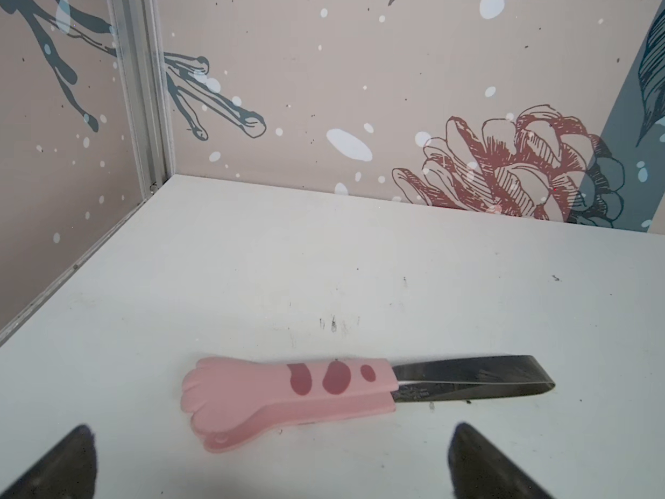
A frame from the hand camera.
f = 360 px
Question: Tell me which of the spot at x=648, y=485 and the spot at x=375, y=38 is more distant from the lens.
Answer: The spot at x=375, y=38 is further away.

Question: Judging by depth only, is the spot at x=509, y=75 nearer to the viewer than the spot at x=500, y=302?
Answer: no

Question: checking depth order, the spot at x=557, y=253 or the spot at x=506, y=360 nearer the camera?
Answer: The nearer one is the spot at x=506, y=360.

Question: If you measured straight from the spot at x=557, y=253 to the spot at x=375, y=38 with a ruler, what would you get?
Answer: Around 29.1 cm.

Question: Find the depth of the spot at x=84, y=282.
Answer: Approximately 28.8 cm.

